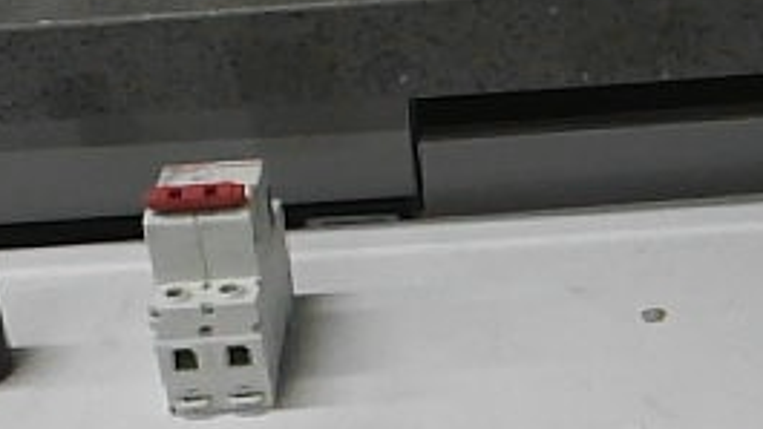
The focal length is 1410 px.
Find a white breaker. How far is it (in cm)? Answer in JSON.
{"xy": [211, 217], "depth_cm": 45.1}
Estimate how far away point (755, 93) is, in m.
0.572
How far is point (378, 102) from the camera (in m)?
0.557
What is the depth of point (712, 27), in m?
0.523
